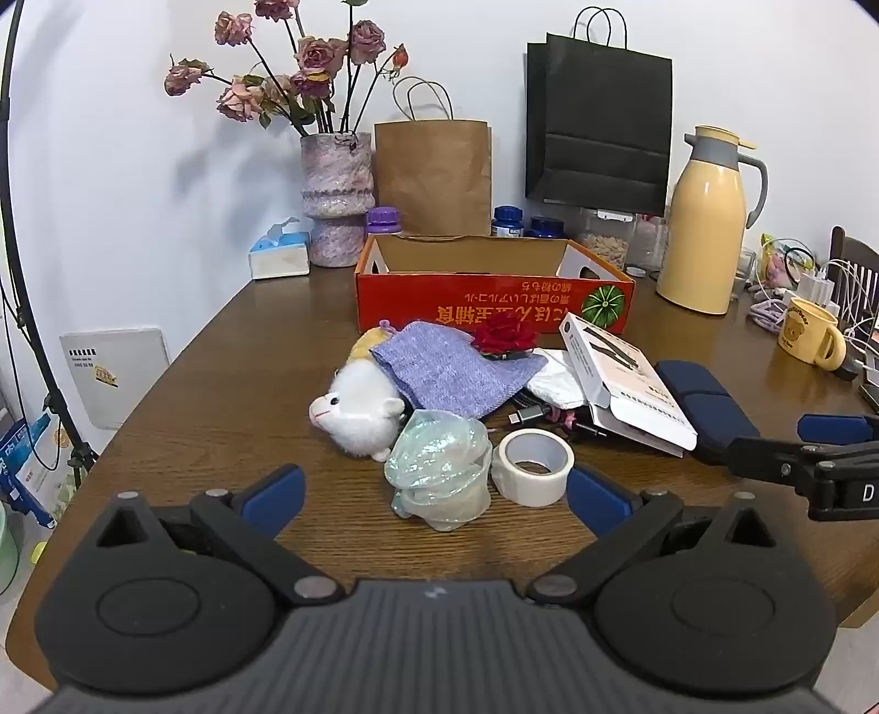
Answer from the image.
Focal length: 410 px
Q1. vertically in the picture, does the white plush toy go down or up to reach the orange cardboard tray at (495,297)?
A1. Up

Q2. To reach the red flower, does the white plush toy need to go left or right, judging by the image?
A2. Right

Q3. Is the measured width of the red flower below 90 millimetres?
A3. Yes

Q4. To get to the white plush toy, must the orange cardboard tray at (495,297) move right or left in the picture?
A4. Left

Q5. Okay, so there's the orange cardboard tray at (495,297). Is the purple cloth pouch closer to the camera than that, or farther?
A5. Closer

